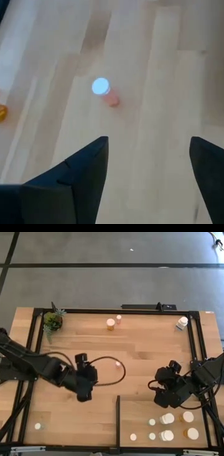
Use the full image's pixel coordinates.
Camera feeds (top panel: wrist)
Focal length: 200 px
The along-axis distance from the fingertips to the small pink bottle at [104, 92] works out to 7.4 in.
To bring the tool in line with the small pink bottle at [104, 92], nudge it left.
